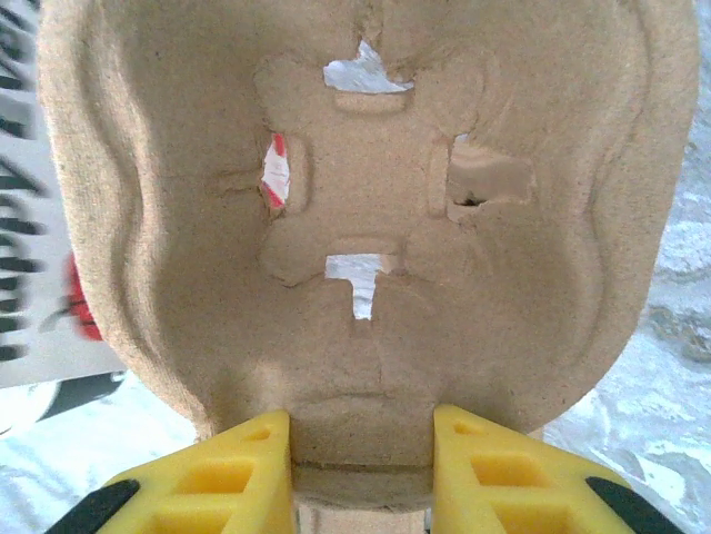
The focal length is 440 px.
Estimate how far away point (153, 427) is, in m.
0.397
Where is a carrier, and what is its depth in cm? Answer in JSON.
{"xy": [356, 223], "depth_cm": 10.9}
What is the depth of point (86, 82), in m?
0.071
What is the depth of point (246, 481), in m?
0.071
